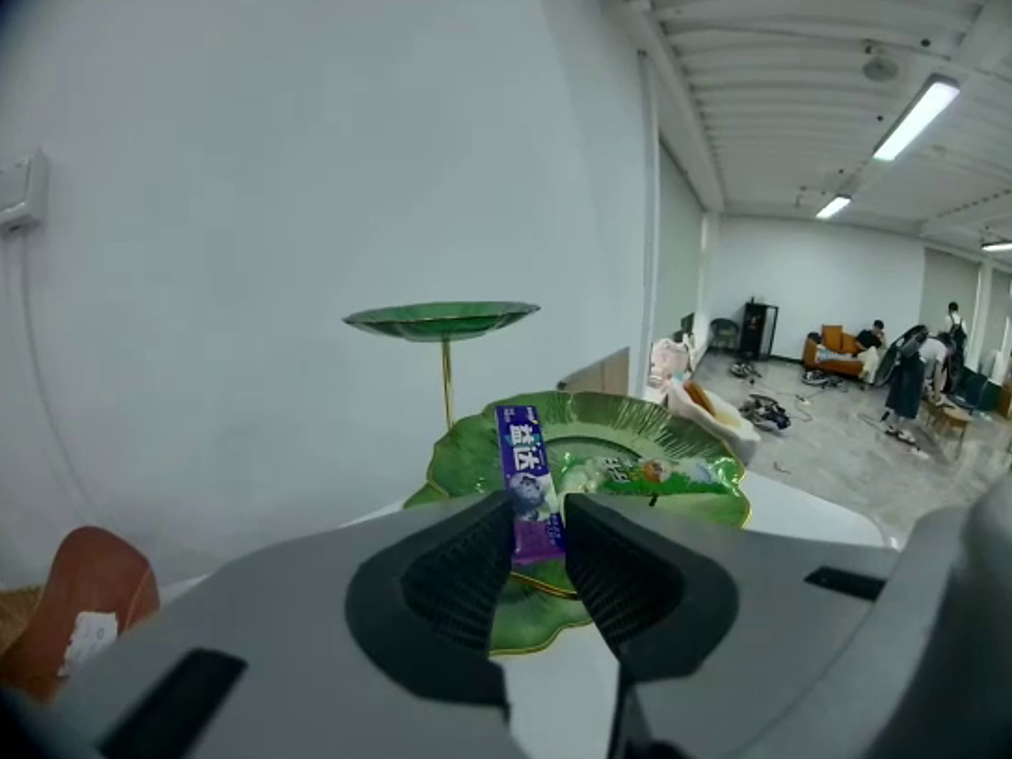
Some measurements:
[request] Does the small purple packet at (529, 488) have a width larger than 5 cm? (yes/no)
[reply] No
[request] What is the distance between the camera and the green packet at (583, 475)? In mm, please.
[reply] 165 mm
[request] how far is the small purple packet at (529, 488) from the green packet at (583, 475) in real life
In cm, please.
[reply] 5.9 cm
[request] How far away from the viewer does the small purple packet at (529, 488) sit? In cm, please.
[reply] 11.8 cm
